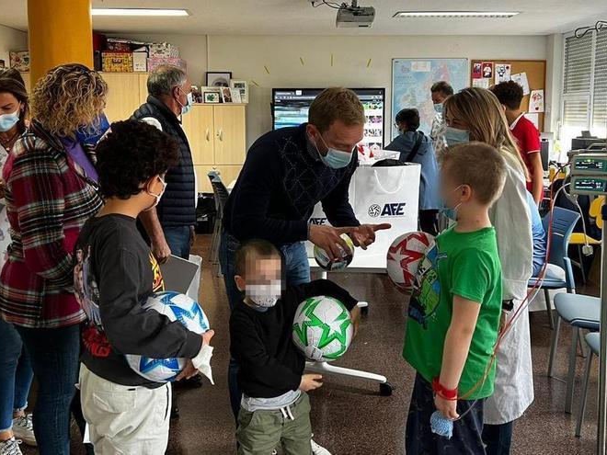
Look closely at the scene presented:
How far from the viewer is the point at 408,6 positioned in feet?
23.9

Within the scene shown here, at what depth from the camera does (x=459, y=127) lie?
226 centimetres

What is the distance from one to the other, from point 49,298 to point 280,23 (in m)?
7.28

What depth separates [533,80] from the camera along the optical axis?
1001 cm

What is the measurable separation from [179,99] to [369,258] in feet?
4.59

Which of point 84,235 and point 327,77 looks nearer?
point 84,235

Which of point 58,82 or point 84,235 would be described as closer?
point 84,235

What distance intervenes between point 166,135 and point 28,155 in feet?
1.63

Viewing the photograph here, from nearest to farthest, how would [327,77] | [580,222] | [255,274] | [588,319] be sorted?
[255,274], [588,319], [580,222], [327,77]

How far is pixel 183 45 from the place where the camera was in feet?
32.5

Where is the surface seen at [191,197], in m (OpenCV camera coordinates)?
(-0.53, -0.15, 3.30)

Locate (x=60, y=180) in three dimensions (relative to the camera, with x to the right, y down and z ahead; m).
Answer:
(-0.70, -0.14, 1.99)

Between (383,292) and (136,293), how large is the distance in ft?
13.4

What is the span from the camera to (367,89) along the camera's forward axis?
32.5 feet

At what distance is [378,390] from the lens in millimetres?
3516

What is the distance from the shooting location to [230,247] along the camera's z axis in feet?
7.93

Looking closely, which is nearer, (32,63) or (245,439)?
(245,439)

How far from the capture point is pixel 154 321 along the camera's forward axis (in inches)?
63.8

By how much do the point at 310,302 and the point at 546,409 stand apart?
1.73 meters

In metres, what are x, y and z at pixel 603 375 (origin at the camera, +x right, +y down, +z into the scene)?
(0.86, 0.43, 1.97)

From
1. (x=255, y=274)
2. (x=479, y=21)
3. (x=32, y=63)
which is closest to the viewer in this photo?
(x=255, y=274)

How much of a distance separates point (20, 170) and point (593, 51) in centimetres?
833

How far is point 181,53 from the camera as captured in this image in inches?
390
